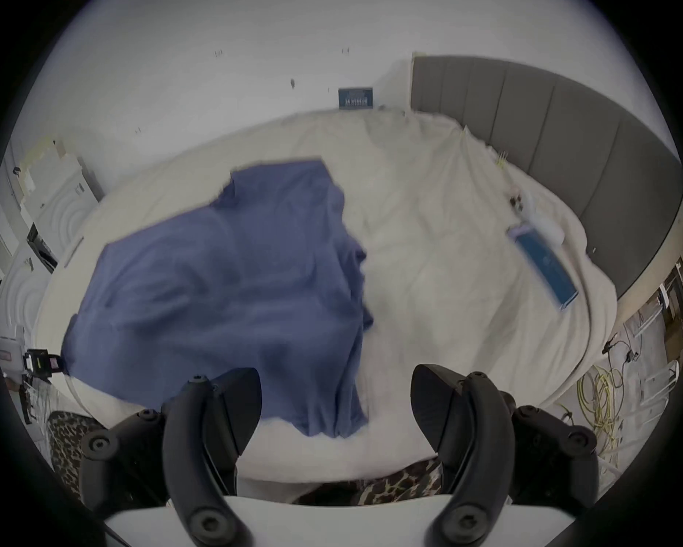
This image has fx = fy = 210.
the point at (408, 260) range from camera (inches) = 9
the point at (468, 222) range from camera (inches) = 11
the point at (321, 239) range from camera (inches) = 10
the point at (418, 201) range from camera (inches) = 12
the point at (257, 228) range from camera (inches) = 11
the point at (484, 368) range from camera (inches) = 6
